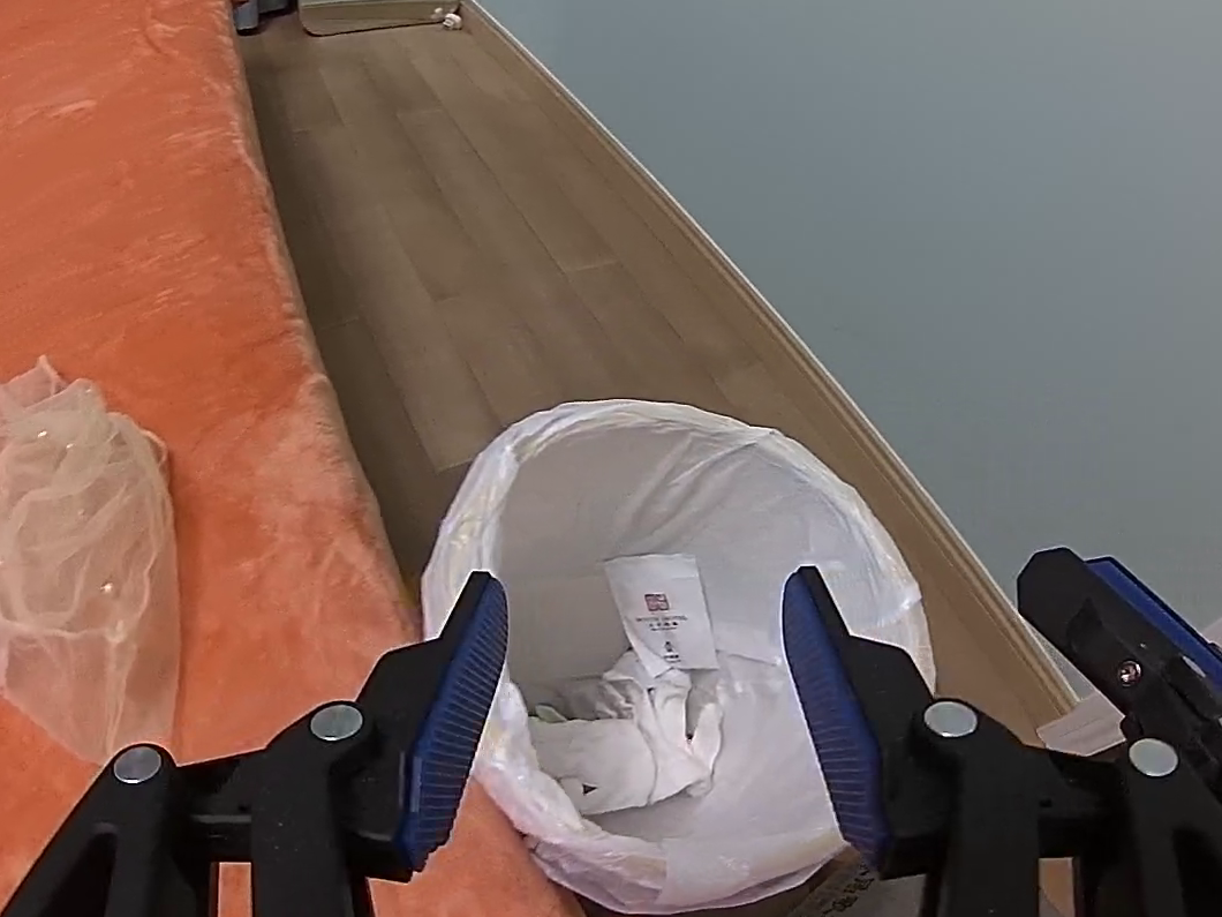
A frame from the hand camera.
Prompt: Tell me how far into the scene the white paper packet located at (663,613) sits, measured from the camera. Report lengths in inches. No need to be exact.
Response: 19 in

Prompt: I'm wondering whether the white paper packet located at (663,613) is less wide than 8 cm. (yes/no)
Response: Yes

